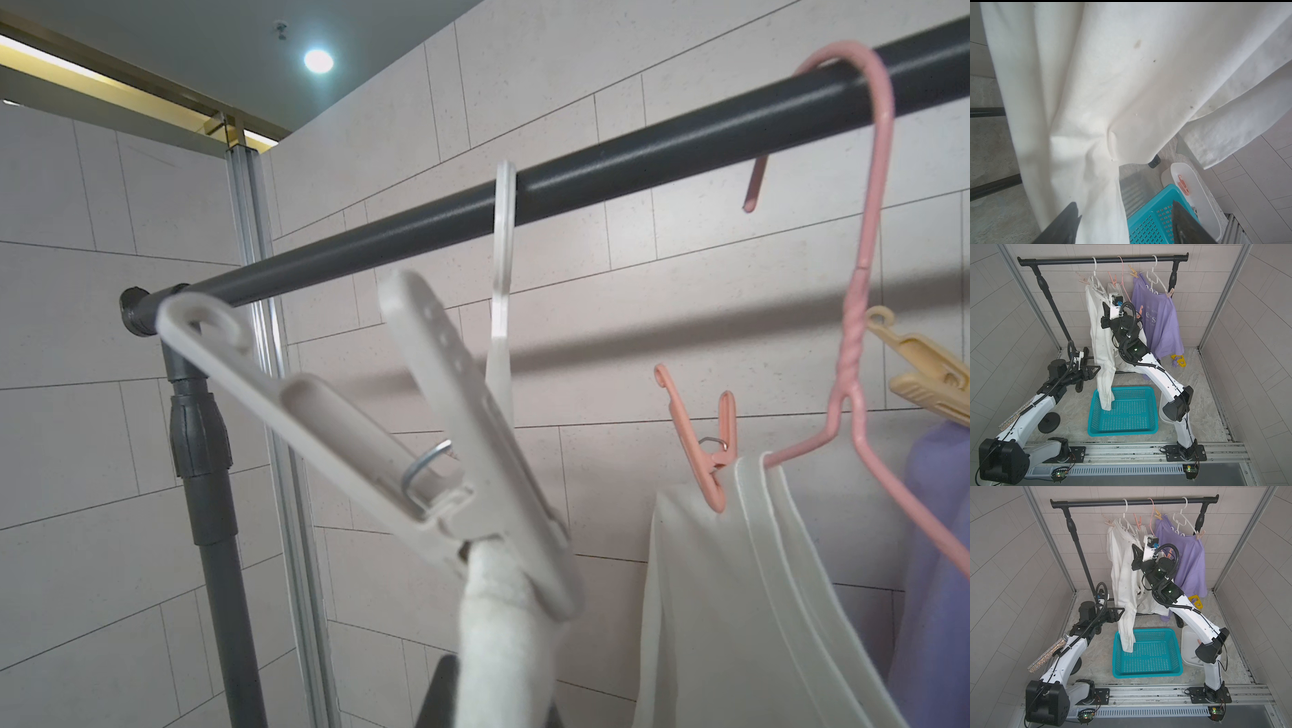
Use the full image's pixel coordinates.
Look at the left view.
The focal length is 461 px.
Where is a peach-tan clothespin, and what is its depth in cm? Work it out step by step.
Position in the image: (942, 392)
Edge pixels: (916, 404), (952, 353)
Size in pixels = √((952 - 916)² + (404 - 353)²) = 62 px
Physical size ≈ 3.1 cm
Depth = focal length × physical size / size in pixels = 461 × 3.1 / 62 = 23.1 cm
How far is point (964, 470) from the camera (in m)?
0.228
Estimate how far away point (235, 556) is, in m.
0.311
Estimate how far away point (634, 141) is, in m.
0.156
